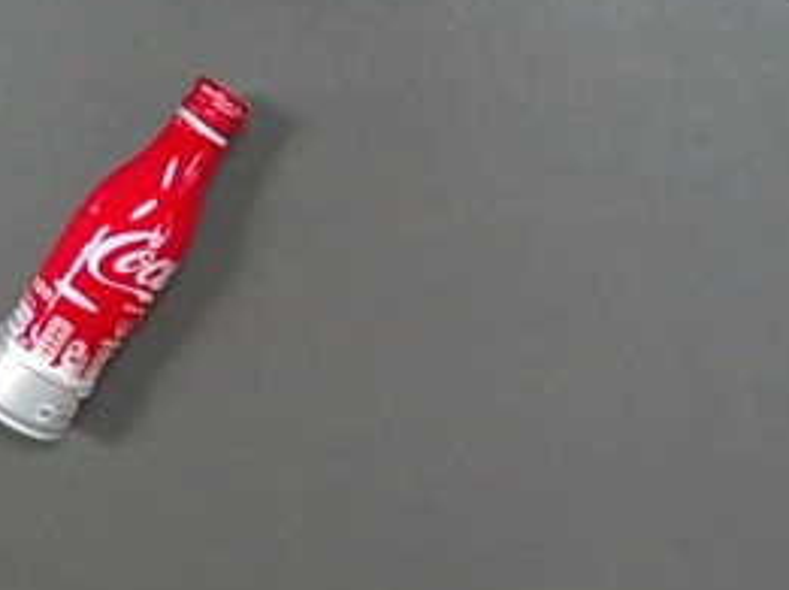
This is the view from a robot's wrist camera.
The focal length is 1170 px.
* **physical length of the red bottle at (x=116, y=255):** 7.4 in.
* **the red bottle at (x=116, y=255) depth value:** 21.0 in.
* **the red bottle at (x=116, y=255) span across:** 2.0 in.
